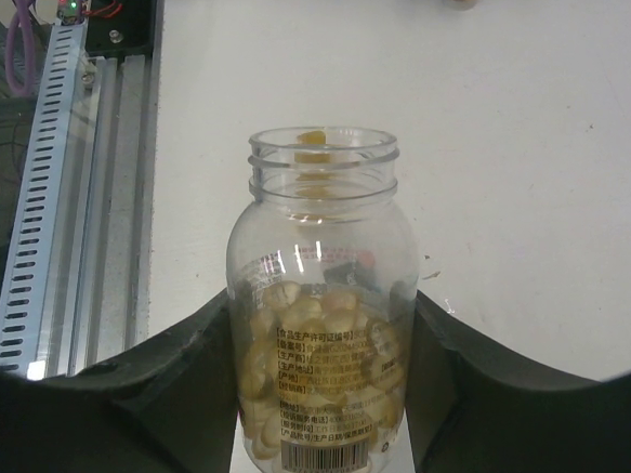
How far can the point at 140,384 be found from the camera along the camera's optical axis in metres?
0.065

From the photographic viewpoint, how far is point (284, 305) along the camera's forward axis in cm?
9.4

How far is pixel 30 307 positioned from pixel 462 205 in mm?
376

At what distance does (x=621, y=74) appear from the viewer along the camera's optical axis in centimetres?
40.3

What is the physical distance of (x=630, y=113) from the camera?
0.385 metres

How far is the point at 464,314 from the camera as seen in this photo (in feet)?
1.064

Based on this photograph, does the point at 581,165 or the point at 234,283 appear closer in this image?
the point at 234,283

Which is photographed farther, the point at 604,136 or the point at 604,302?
the point at 604,136

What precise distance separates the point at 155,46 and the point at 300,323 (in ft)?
1.517

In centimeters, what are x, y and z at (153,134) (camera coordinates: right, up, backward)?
(-15.9, 9.9, -41.6)

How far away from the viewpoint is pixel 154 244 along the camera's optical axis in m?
0.368

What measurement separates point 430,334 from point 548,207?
313mm

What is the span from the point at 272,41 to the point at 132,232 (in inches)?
9.61

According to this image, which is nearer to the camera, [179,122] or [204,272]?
[204,272]

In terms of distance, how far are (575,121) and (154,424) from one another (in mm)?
439

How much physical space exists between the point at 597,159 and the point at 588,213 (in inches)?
2.27

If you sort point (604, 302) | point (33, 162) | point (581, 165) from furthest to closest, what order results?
point (33, 162) > point (581, 165) > point (604, 302)

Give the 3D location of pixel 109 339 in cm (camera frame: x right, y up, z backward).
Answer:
(-16.6, -8.3, -34.2)

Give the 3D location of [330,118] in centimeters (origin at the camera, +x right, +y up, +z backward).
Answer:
(1.5, 11.3, -40.4)

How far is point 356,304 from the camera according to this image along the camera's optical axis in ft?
0.307

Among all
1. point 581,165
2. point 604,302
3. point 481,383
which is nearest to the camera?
point 481,383

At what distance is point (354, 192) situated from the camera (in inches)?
3.47

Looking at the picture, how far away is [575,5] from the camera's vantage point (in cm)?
44.1
